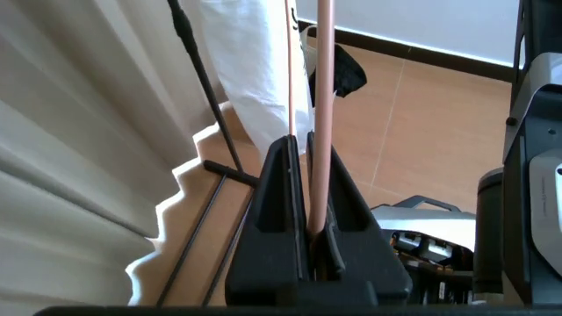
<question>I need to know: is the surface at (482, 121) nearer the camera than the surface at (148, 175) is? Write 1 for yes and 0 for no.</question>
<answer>0</answer>
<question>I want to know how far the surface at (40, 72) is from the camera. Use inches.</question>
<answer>23.4 in</answer>
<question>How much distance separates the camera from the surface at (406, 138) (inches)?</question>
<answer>53.9 in</answer>
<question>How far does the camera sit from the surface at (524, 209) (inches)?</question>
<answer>11.0 in</answer>
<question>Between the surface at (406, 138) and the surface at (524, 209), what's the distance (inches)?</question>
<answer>45.6 in</answer>
